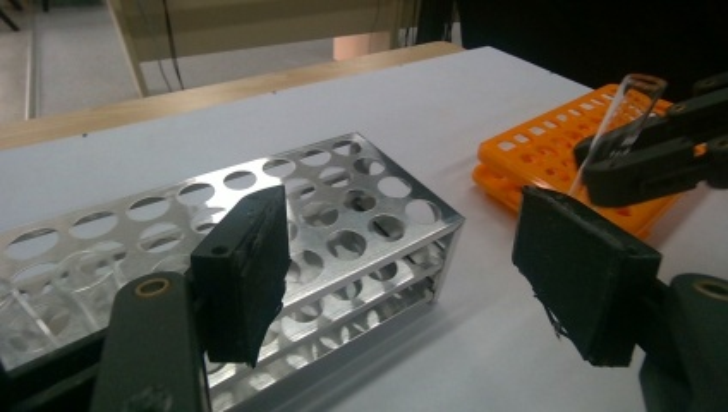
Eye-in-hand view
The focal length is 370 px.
[INFO] lens-to-orange rack at (550, 155) distance: 30 centimetres
[INFO] distance camera to the spot at pixel (285, 388): 19 centimetres
[INFO] the spot at pixel (526, 251)-the spot at pixel (552, 79) closer to camera: the spot at pixel (526, 251)
[INFO] the spot at pixel (593, 297) depth: 7 centimetres
[INFO] nearer of the spot at pixel (430, 366) and the spot at pixel (347, 64): the spot at pixel (430, 366)
